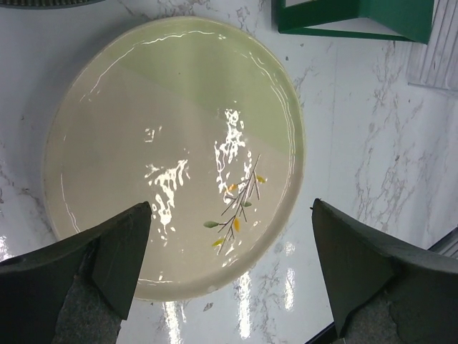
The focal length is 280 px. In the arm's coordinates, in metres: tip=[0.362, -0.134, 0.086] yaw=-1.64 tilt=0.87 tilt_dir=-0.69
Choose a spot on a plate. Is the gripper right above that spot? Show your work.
Plate: pixel (172, 150)
Going straight down, the gripper lands at: (173, 180)
Offset right in the image ≈ 0.000 m
Offset up in the image ≈ 0.023 m
Image right, in the arm's axes = (cos(yaw), sin(yaw)) = (cos(-1.64), sin(-1.64)) = (-0.069, -0.998)
Image up, in the arm's axes = (-sin(yaw), cos(yaw)) = (0.998, -0.069)
Move = offset right * image right + offset up * image up = 0.000 * (-0.069, -0.998) + 0.023 * (0.998, -0.069) = (0.023, -0.002) m
New position = tip + move = (0.362, -0.134) + (0.023, -0.002) = (0.385, -0.136) m
Distance to move = sqrt(0.023^2 + (-0.002)^2) = 0.023 m
Lined up (within 0.02 m)? 0.023 >= 0.02, so no
